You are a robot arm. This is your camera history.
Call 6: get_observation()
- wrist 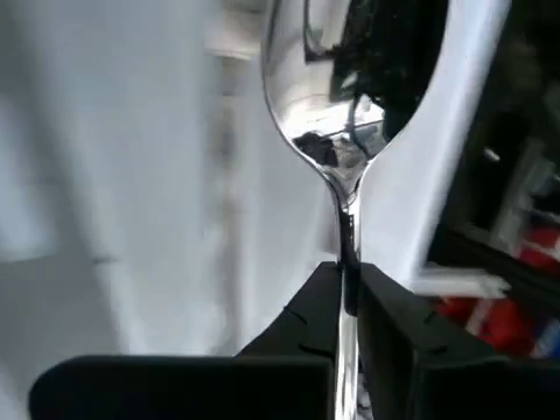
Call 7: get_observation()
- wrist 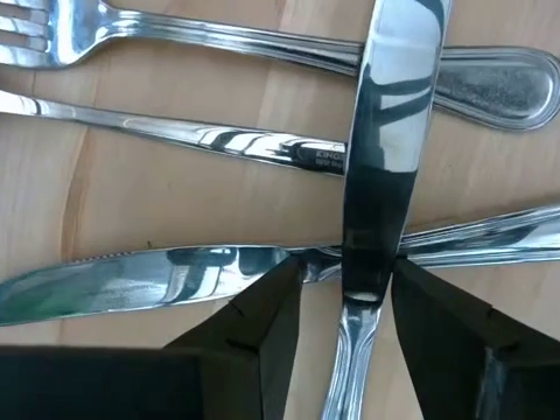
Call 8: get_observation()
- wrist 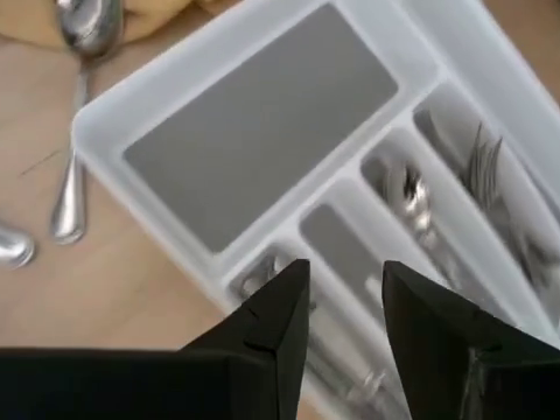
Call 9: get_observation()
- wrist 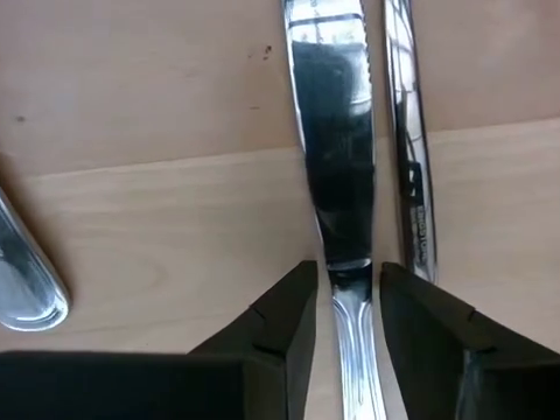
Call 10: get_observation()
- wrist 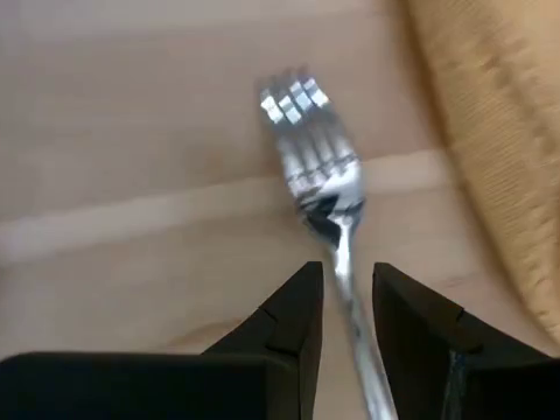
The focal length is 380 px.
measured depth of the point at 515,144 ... 109 millimeters
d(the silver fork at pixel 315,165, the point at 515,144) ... 60 millimeters
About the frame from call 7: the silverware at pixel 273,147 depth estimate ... 101 millimeters
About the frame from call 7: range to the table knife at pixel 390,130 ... 87 millimeters
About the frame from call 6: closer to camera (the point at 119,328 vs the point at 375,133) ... The point at 375,133
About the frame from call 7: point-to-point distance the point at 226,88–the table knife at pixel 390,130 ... 44 millimeters
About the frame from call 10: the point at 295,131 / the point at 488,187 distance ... 65 millimeters
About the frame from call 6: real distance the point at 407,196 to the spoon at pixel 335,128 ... 173 millimeters
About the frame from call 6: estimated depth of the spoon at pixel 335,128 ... 96 millimeters
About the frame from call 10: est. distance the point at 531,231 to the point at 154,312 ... 121 millimeters
